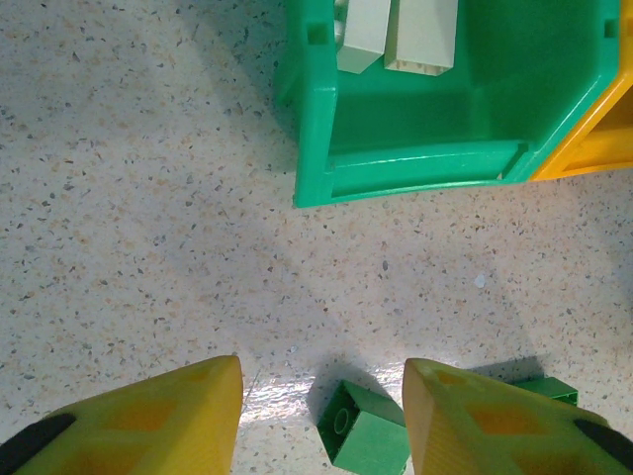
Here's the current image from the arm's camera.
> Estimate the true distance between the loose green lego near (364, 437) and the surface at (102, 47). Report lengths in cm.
22.2 centimetres
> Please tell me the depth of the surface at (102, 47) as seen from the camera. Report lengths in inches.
6.8 inches
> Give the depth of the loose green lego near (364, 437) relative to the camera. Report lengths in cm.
19.0 centimetres
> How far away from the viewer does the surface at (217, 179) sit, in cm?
19.0 centimetres
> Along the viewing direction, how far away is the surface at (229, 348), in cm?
20.1 centimetres
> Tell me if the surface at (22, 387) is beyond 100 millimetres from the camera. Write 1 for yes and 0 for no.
1
